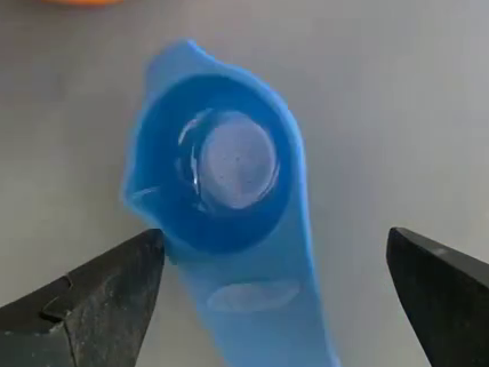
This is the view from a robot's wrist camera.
**does the gripper need to shift right to line up with the blue measuring cup at column 214, row 186
(Y/N)**
N

**How far does the hand have to reach forward to get level with the blue measuring cup at column 214, row 186, in millimetres?**
28 mm forward.

